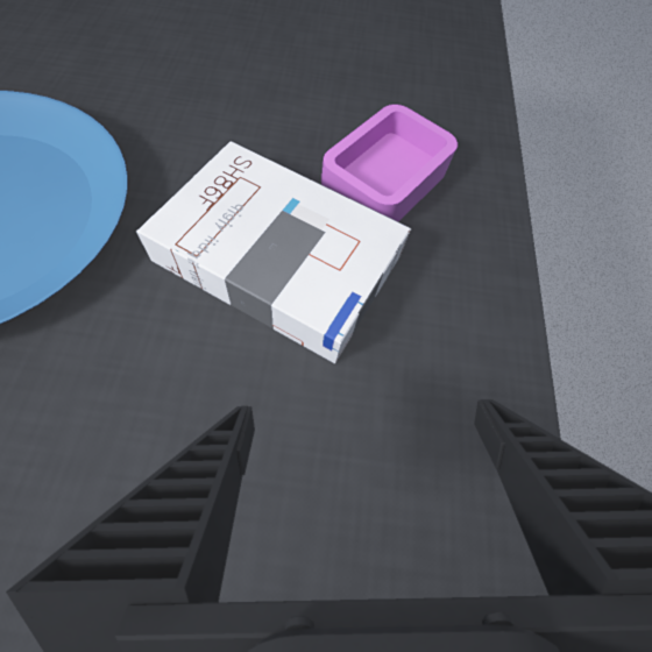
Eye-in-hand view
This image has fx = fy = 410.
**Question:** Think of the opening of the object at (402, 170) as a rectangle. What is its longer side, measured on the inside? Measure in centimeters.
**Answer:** 7

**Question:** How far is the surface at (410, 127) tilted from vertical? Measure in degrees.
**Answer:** 0

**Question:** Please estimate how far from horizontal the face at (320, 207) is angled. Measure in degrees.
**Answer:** 0

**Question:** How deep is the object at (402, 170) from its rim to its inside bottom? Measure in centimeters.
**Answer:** 2

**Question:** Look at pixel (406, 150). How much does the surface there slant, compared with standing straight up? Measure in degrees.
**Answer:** 90

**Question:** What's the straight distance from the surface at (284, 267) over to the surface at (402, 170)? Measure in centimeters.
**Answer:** 13

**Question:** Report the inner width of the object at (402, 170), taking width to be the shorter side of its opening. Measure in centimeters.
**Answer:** 4

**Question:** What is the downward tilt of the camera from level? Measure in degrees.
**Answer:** 63

